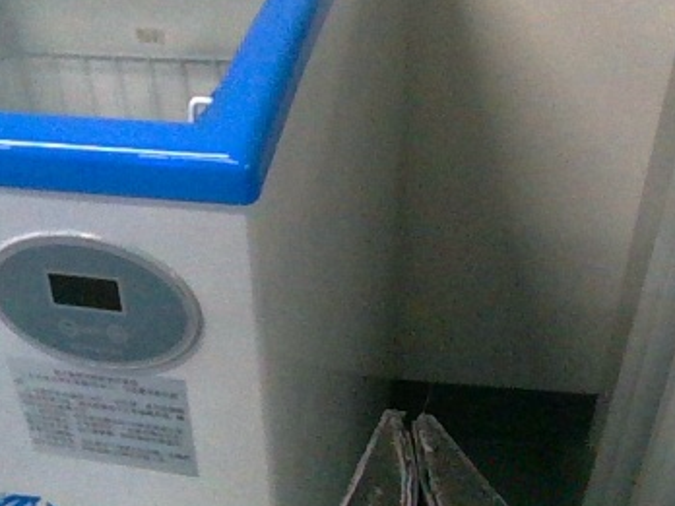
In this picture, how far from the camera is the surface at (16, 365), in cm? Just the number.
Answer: 41.6
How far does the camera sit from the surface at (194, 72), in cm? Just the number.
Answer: 89.4
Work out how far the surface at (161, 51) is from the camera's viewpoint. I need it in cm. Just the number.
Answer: 89.0
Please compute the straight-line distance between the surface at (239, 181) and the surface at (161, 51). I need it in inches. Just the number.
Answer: 24.1
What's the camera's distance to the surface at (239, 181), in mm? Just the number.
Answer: 333
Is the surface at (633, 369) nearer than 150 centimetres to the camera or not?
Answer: Yes.
